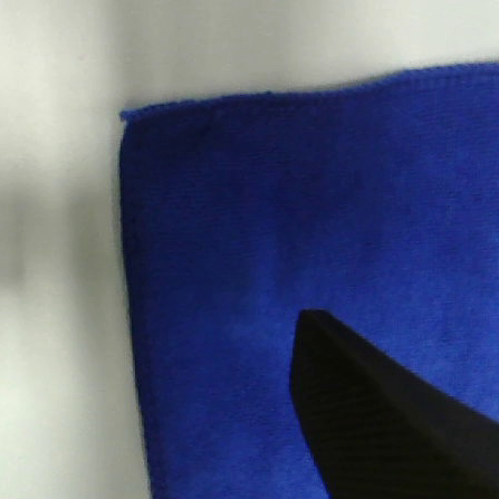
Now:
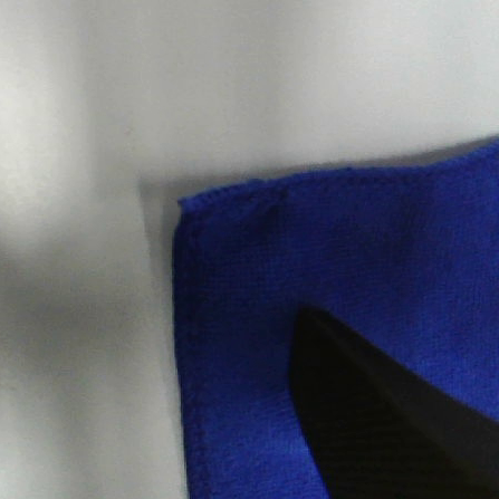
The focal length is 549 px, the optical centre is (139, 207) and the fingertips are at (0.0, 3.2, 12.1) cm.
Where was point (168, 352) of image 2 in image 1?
[117, 253]
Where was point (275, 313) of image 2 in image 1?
[208, 220]
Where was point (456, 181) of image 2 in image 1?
[362, 105]
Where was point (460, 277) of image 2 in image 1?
[369, 193]
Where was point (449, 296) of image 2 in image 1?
[359, 210]
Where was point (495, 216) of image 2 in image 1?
[399, 139]
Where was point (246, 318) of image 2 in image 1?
[183, 224]
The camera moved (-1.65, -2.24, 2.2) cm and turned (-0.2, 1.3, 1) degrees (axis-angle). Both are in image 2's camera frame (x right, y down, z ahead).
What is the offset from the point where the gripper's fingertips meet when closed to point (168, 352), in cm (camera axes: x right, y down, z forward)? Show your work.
In image 1: (117, 253)
Lens distortion: small
Without the rotation = (117, 253) rotated by (0.2, -1.3, -1) degrees = (105, 252)
Parallax in y = 252 - 352 = -100 px
Pixels from centre = 252 - 207 = 45 px
Depth = (focal length * move down - pixels from centre * move ahead) / parallax = (549 * (-2.24) - 45 * 2.2) / (-100) = (-1229.76 - 99) / (-100) = -1328.76 / (-100) = 13.3 cm
Right of the camera = (x - centre x) * depth / focal length = (168 - 139) * 13.3 / 549 = 0.7 cm
Down from the camera = (y - centre y) * depth / focal length = (352 - 207) * 13.3 / 549 = 3.5 cm
From the fingertips = (right, down, depth) - fingertips = (0.7, 3.5, 13.3) - (0.0, 3.2, 12.1) = (0.7, 0.3, 1.2) cm
Between the fingers? maybe
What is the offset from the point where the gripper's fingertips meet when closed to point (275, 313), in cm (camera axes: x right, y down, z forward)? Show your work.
In image 1: (208, 220)
Lens distortion: small
Without the rotation = (208, 220) rotated by (0.2, -1.3, -1) degrees = (196, 217)
Parallax in y = 217 - 313 = -96 px
Pixels from centre = 217 - 207 = 10 px
Depth = (focal length * move down - pixels from centre * move ahead) / parallax = (549 * (-2.24) - 10 * 2.2) / (-96) = (-1229.76 - 22) / (-96) = -1251.76 / (-96) = 13.0 cm
Right of the camera = (x - centre x) * depth / focal length = (275 - 139) * 13.0 / 549 = 3.2 cm
Down from the camera = (y - centre y) * depth / focal length = (313 - 207) * 13.0 / 549 = 2.5 cm
From the fingertips = (right, down, depth) - fingertips = (3.2, 2.5, 13.0) - (0.0, 3.2, 12.1) = (3.2, -0.7, 0.9) cm
Between the fingers? maybe
